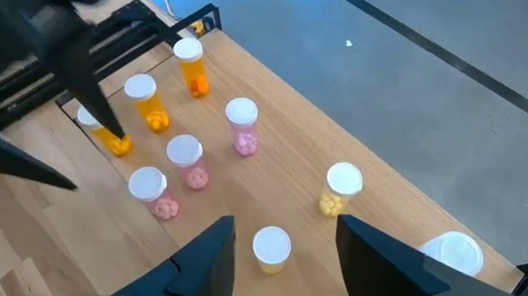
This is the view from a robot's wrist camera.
Q1. Which is closer, the yellow bottle at [140, 87] or the pink bottle at [240, 108], to the gripper fingertips?
A1. the pink bottle

Q2. I need to know whether the white cap at [147, 182] is less than 0.3m from the hand's fingertips. Return a boolean.
A2. true

